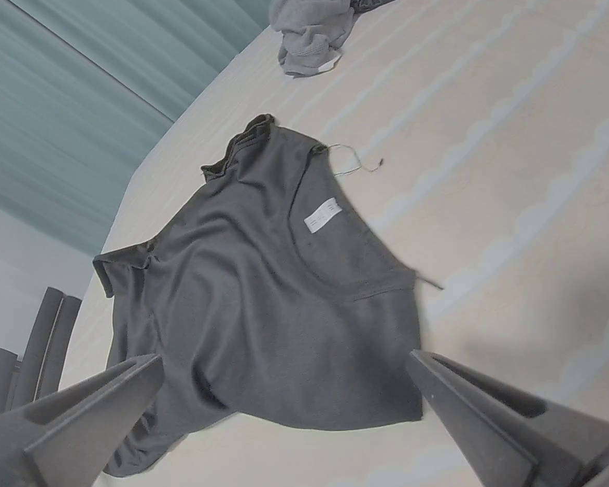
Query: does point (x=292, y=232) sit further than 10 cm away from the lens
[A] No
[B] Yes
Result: B
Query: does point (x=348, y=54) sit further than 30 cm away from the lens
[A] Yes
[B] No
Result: A
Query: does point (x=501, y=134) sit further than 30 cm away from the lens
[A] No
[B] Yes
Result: A
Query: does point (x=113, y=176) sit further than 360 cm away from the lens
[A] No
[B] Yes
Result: A
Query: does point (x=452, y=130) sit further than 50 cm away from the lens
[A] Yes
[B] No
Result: B
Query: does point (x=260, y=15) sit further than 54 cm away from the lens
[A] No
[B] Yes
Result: B
